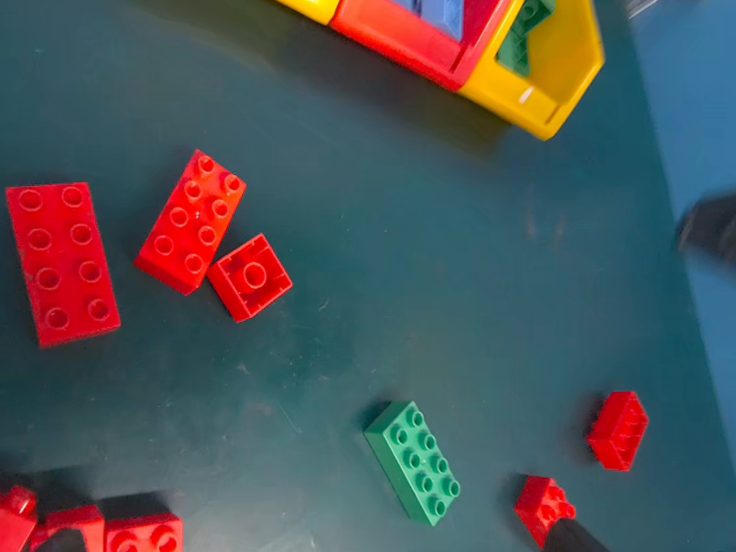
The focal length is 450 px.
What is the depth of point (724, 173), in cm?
58.6
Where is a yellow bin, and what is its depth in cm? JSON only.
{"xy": [574, 73], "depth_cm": 38.1}
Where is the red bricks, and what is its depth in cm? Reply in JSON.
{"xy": [62, 260], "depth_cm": 19.3}
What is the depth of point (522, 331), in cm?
37.4
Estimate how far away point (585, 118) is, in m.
0.508
